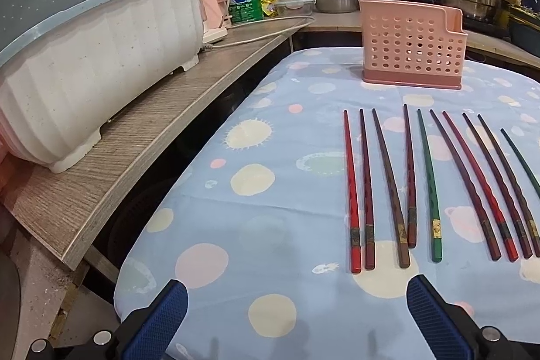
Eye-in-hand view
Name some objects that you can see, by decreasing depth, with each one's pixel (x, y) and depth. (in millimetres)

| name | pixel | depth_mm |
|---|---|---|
| brown chopstick | [411, 223] | 214 |
| red chopstick | [369, 239] | 211 |
| red chopstick | [355, 244] | 209 |
| green chopstick | [435, 230] | 202 |
| brown chopstick | [403, 251] | 197 |
| red chopstick | [503, 227] | 191 |
| red chopstick | [493, 248] | 179 |
| brown chopstick | [522, 237] | 179 |

